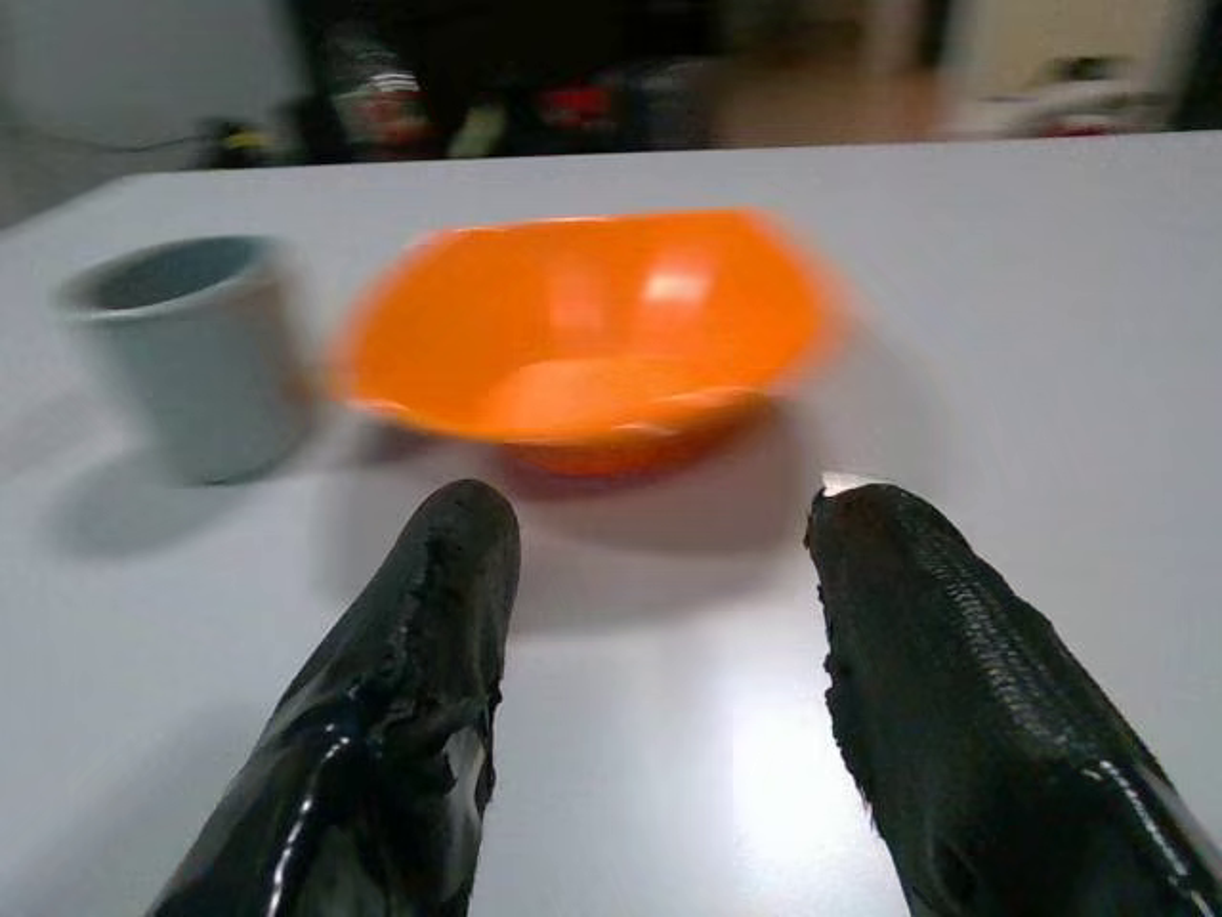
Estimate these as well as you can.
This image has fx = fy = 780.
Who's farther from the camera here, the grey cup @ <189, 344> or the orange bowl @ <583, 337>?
The orange bowl.

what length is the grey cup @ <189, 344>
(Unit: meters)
0.103 m.

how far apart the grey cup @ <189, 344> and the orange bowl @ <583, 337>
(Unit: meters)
0.174 m.

